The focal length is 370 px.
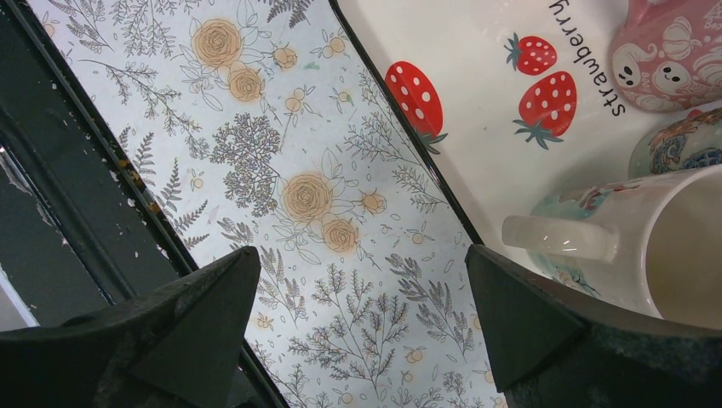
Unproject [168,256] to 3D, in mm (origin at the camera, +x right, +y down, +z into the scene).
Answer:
(-164, 40, 305)

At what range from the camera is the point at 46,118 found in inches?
11.82

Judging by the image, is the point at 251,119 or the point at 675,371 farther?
the point at 251,119

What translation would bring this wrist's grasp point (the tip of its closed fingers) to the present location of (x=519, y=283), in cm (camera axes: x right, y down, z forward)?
(4.3, 0.2, -4.9)

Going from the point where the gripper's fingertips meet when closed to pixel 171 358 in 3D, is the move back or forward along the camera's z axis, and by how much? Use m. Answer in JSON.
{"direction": "back", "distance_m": 0.066}

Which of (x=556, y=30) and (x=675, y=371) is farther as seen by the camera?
(x=556, y=30)

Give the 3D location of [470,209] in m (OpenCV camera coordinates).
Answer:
(0.088, 0.001, 0.304)

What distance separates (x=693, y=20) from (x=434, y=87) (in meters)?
0.163

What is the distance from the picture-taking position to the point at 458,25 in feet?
0.982

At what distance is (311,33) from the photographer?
30.2 centimetres

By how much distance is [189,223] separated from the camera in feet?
1.001

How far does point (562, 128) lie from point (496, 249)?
0.114 metres

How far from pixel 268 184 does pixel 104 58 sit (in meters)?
0.171

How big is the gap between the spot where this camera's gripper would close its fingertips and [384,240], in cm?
15.9

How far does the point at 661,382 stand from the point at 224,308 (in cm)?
10.5

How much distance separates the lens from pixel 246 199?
0.305 metres

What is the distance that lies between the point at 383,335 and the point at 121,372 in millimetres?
262

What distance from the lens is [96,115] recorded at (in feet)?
0.990

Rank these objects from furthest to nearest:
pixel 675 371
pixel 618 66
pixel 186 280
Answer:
pixel 618 66
pixel 186 280
pixel 675 371

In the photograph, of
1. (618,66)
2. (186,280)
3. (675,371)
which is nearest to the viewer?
(675,371)

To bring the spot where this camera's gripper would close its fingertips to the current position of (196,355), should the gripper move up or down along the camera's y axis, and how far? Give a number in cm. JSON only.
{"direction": "down", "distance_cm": 2.0}

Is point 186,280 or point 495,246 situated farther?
point 495,246

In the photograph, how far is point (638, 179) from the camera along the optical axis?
203 mm

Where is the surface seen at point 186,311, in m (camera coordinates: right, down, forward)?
(-0.044, 0.025, 0.090)

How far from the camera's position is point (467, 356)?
12.23 inches

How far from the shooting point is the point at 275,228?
0.306m

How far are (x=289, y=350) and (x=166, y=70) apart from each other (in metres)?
0.254
